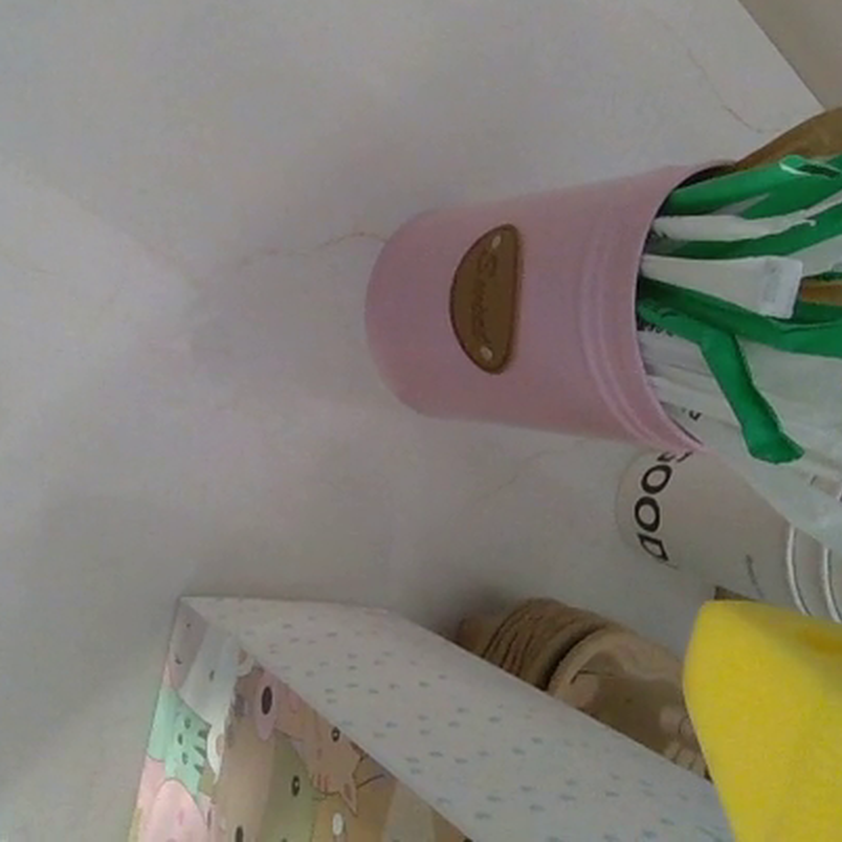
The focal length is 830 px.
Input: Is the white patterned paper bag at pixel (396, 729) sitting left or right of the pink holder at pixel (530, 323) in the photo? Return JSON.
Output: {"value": "left"}
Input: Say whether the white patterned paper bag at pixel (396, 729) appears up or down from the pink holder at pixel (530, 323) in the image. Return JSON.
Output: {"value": "down"}
